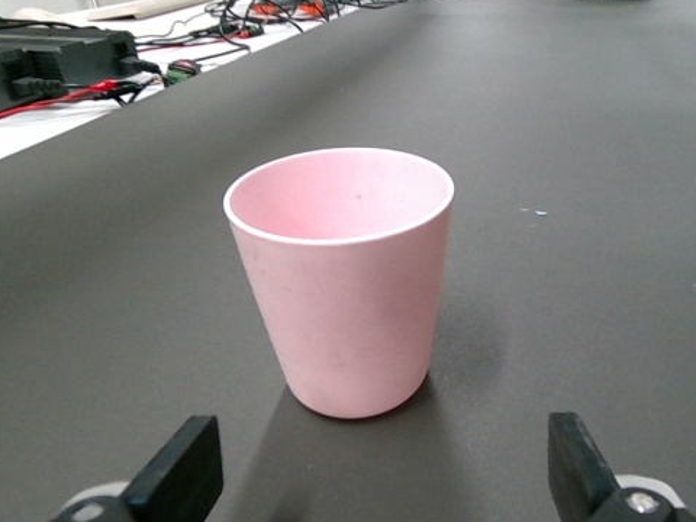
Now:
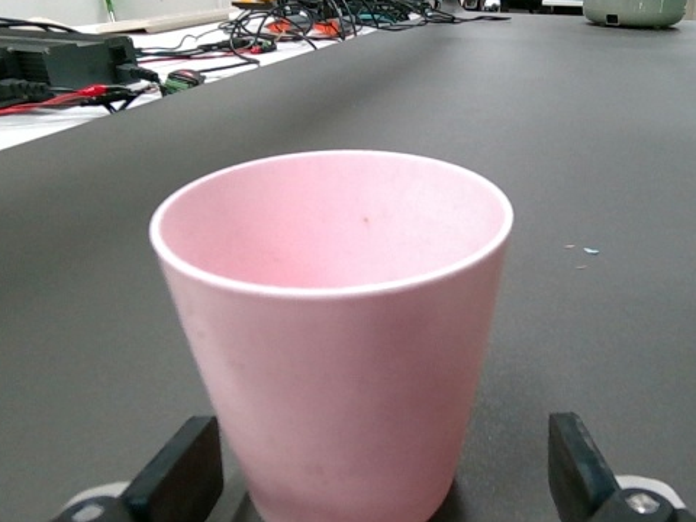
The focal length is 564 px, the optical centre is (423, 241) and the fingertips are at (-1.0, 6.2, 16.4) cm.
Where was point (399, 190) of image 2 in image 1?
[382, 175]
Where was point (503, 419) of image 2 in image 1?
[464, 337]
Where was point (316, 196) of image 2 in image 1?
[323, 182]
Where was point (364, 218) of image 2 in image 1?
[357, 195]
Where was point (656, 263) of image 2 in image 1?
[593, 221]
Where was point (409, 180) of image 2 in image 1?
[389, 168]
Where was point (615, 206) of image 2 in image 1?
[566, 175]
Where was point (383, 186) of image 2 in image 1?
[370, 173]
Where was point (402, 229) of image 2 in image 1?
[383, 202]
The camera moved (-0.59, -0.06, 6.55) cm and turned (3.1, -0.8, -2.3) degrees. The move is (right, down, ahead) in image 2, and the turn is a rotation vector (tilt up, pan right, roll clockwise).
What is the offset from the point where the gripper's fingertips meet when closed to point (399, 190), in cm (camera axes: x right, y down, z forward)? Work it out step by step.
Same point in image 1: (382, 175)
Lens distortion: small
Without the rotation = (382, 175) rotated by (-3.1, 0.8, 2.3) degrees = (392, 204)
Shift in y = 204 - 190 = 14 px
Pixels from centre = 204 - 241 = -37 px
Depth = (focal length · move down - pixels from centre · move ahead) / shift = (564 · (-0.06) - (-37) · 6.55) / 14 = (-33.84 - (-242.35)) / 14 = 208.51 / 14 = 14.9 cm
Right of the camera = (x - centre x) · depth / focal length = (399 - 423) · 14.9 / 564 = -0.6 cm
Down from the camera = (y - centre y) · depth / focal length = (190 - 241) · 14.9 / 564 = -1.3 cm
Offset = (right, down, depth) - fingertips = (-0.6, -1.3, 14.9) - (-1.0, 6.2, 16.4) = (0.4, -7.5, -1.5) cm
Would the fingertips close on that exact spot? no
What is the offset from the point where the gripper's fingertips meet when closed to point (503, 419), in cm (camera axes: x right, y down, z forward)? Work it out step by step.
Same point in image 1: (464, 337)
Lens distortion: small
Without the rotation = (464, 337) rotated by (-3.1, 0.8, 2.3) degrees = (468, 371)
Shift in y = 371 - 419 = -48 px
Pixels from centre = 371 - 241 = 130 px
Depth = (focal length · move down - pixels from centre · move ahead) / shift = (564 · (-0.06) - 130 · 6.55) / (-48) = (-33.84 - 851.5) / (-48) = -885.34 / (-48) = 18.4 cm
Right of the camera = (x - centre x) · depth / focal length = (503 - 423) · 18.4 / 564 = 2.6 cm
Down from the camera = (y - centre y) · depth / focal length = (419 - 241) · 18.4 / 564 = 5.8 cm
Offset = (right, down, depth) - fingertips = (2.6, 5.8, 18.4) - (-1.0, 6.2, 16.4) = (3.6, -0.4, 2.0) cm
Would the fingertips close on that exact spot? no
